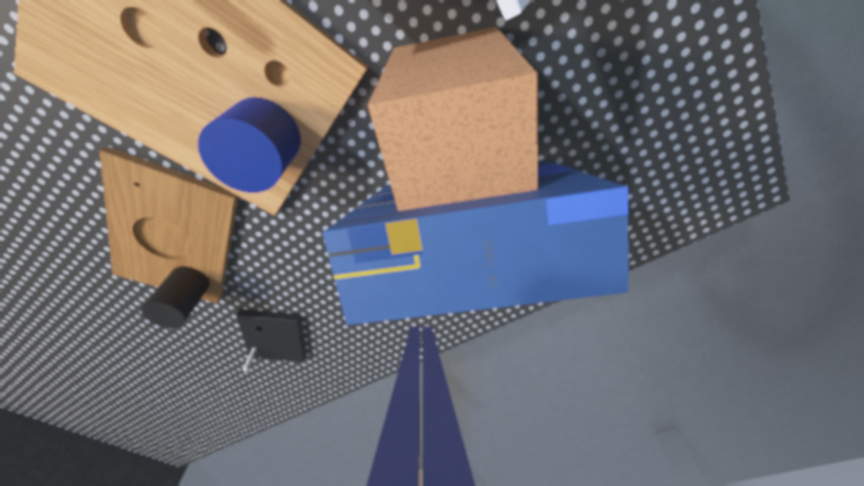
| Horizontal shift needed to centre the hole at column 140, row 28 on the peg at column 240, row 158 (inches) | 3.5 |
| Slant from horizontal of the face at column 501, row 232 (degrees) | 22 |
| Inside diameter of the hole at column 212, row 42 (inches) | 0.7 |
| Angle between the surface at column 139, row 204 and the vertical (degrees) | 90 |
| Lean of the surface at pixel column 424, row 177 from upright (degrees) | 90 |
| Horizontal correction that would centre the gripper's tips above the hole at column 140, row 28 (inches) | 7.6 |
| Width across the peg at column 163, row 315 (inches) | 1.4 |
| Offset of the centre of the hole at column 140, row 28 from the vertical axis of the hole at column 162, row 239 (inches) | 7.1 |
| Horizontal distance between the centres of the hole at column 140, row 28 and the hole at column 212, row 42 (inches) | 1.7 |
